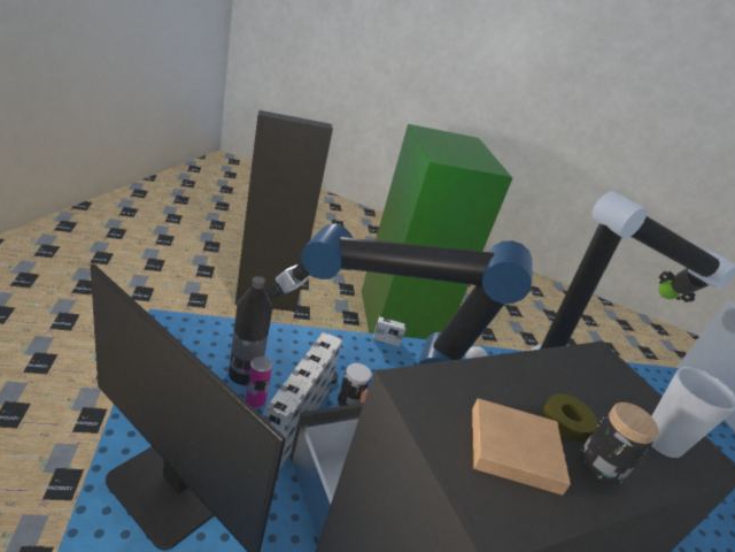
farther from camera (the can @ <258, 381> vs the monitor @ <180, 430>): the can
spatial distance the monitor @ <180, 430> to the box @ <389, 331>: 0.8m
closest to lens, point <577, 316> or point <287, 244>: point <577, 316>
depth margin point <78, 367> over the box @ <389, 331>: 0.8m
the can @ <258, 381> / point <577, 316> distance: 0.9m
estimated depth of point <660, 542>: 0.8m
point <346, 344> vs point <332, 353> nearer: point <332, 353>
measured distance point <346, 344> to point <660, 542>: 1.0m
